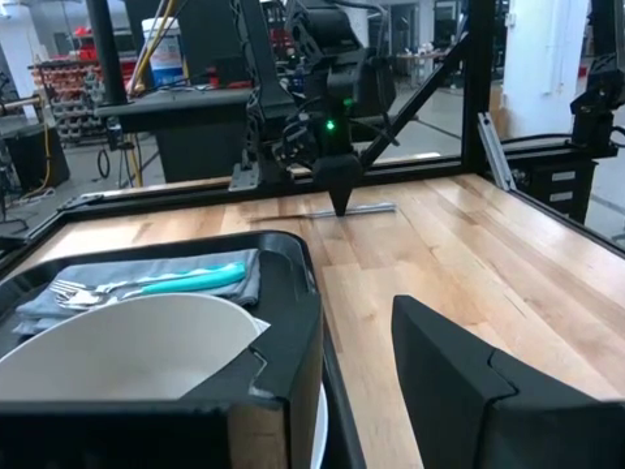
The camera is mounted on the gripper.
What's the distance to the surface at <81, 296> from the camera position? No need to be exact. Reply in plain English.
Answer:
Relative to the camera, the surface at <81, 296> sits at a depth of 45 centimetres.
What's the distance to the surface at <76, 107> from the camera position? No need to be exact. Reply in plain English.
Answer:
Relative to the camera, the surface at <76, 107> sits at a depth of 375 centimetres.
What's the distance to the plate @ <121, 344> from the camera position? No need to be exact. Reply in plain English.
Answer:
Relative to the camera, the plate @ <121, 344> sits at a depth of 34 centimetres.
